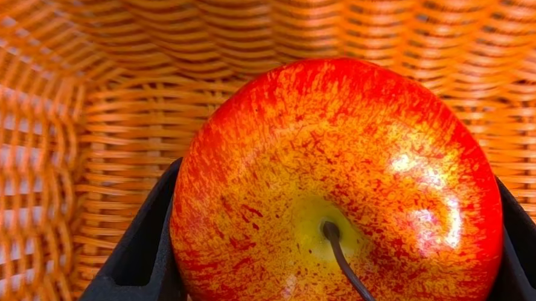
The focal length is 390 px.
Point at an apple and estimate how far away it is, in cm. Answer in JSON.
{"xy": [335, 174], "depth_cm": 7.2}
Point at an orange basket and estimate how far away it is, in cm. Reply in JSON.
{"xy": [72, 61], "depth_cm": 15.7}
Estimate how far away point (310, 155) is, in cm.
7.2
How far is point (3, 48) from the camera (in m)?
0.135
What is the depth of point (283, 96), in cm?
7.4
